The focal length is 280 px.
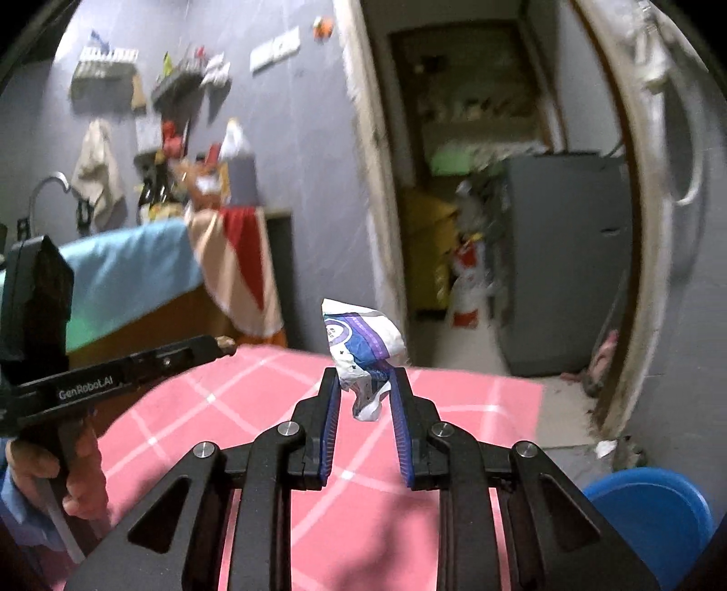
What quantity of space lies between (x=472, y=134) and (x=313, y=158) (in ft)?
4.56

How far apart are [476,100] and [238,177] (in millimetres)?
1682

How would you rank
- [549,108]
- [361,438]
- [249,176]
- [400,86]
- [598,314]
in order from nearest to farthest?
[361,438]
[249,176]
[598,314]
[549,108]
[400,86]

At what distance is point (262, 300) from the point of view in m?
0.59

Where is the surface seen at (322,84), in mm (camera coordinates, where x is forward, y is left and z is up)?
(534, 94, 542)

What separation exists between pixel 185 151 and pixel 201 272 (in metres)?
0.69

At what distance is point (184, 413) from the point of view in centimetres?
28.2

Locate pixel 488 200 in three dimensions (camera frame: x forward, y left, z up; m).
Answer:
(1.241, -0.648, 0.519)

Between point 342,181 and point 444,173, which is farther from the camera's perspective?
point 444,173

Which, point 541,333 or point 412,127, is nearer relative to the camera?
point 541,333

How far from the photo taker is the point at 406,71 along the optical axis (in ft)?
4.62

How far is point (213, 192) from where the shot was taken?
62.2 cm

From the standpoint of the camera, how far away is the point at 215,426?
0.27m

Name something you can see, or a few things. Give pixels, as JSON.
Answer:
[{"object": "blue bin", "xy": [654, 505]}]

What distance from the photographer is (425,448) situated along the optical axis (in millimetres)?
73

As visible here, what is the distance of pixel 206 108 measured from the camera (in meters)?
0.67

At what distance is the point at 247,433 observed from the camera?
26.6 cm

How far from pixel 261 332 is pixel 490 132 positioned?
176.6cm
